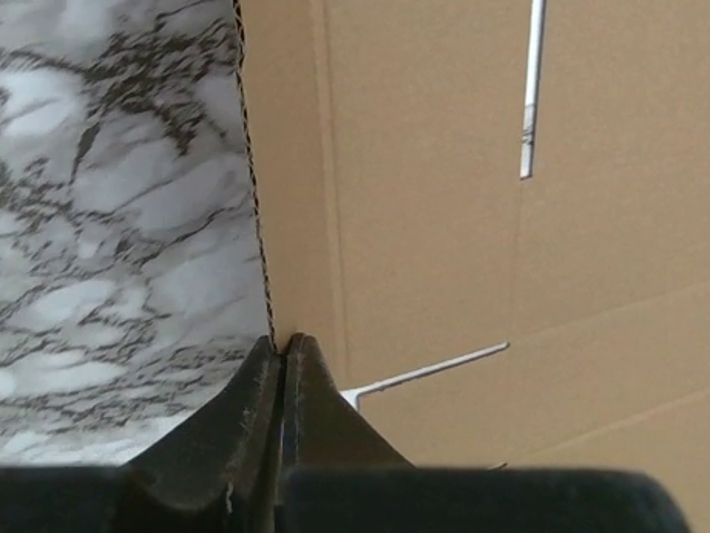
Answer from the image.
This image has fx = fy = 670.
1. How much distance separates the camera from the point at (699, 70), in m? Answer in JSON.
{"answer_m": 0.214}
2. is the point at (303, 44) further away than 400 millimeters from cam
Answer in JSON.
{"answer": false}
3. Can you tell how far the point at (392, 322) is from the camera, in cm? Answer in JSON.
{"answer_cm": 20.5}
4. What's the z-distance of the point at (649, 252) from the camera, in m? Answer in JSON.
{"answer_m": 0.240}
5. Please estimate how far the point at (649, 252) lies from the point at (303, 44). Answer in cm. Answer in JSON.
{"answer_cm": 15.0}
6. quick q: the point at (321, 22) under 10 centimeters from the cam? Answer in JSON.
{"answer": false}
